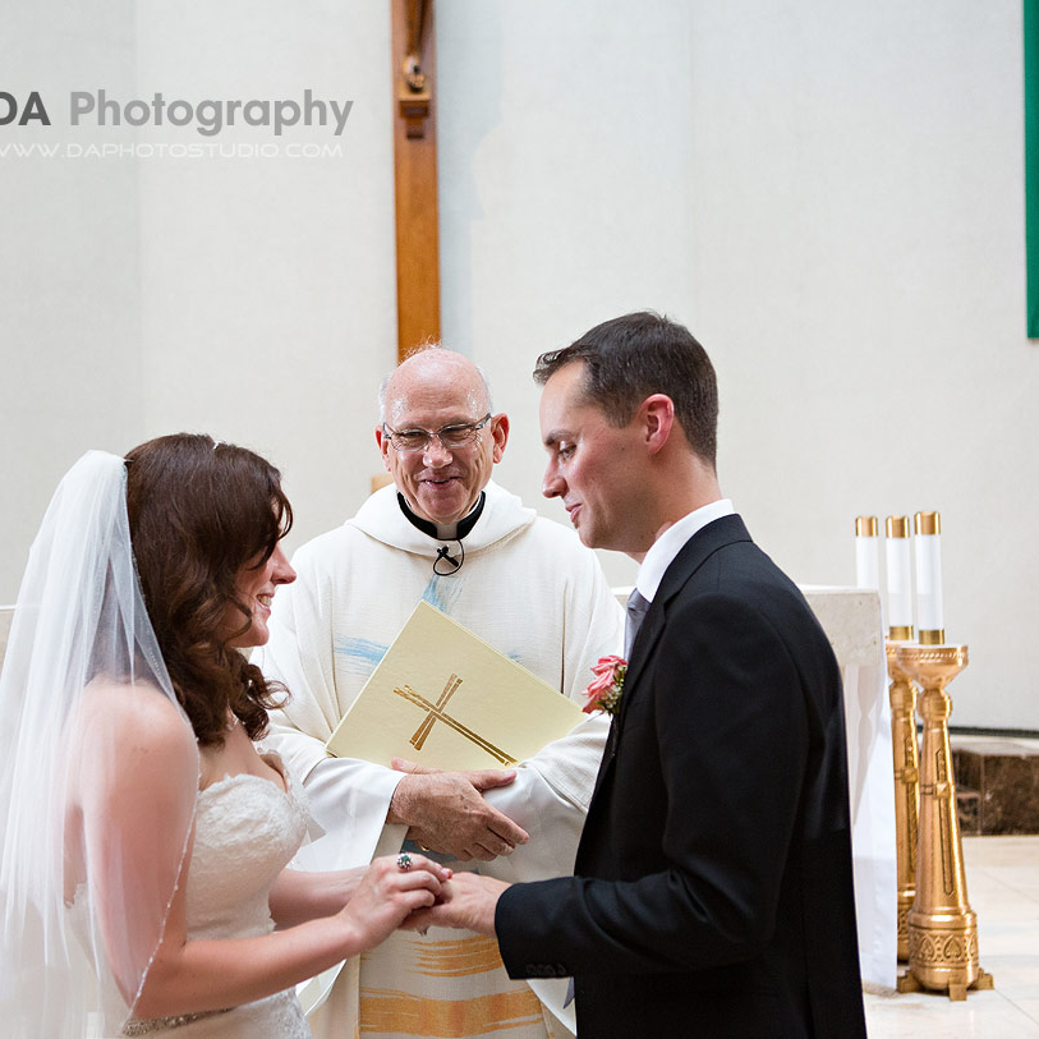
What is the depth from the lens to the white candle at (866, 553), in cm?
518.4
